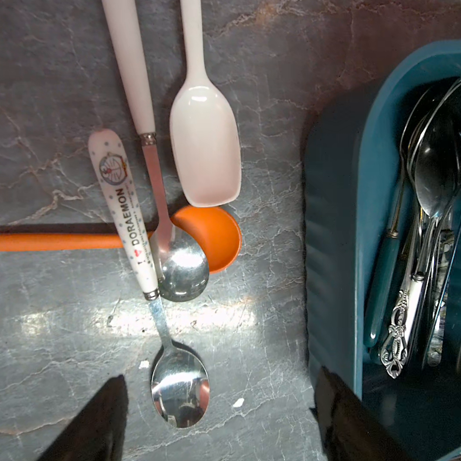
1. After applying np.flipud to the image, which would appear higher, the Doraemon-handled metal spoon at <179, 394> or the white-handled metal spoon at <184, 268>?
the Doraemon-handled metal spoon
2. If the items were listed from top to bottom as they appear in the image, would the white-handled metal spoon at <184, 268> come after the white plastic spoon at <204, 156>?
yes
